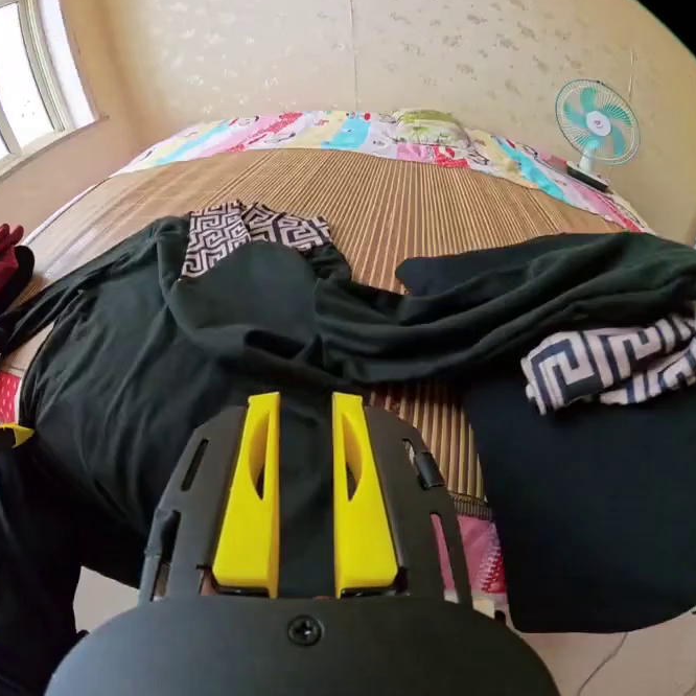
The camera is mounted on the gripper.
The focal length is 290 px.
The distance from the camera to the spot at (95, 402) is 10 in.
The image puts the spot at (106, 445) at a depth of 9 in.
In camera coordinates, the spot at (333, 160) has a depth of 30 in.
